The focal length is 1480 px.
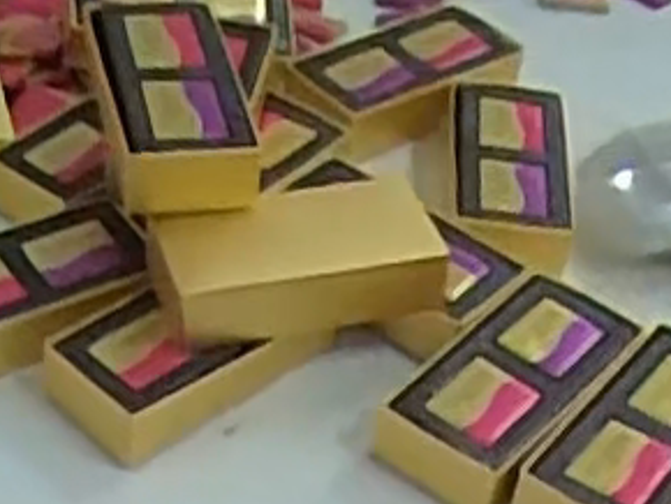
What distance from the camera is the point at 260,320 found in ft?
1.953

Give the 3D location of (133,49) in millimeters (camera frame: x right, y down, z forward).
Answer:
(-89, -89, 654)

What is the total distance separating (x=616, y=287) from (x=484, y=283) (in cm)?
7.2

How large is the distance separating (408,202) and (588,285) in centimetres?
9.3

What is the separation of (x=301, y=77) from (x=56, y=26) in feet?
0.445

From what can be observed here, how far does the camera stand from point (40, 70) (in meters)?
0.752

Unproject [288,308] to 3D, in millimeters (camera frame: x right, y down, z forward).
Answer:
(-19, 23, 595)

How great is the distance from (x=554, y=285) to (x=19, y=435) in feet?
0.776

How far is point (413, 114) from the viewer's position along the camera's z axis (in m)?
0.745

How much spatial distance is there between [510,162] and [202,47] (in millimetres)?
158

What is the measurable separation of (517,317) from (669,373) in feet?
0.214

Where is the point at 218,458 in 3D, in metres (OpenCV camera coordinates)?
(-0.047, 0.084, 0.597)

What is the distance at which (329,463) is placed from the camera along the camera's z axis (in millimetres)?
589

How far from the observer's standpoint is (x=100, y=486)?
578 millimetres

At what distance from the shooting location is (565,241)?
66.6 cm

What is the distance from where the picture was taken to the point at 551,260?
66.2 centimetres

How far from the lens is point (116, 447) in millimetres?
587

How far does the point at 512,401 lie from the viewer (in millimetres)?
590
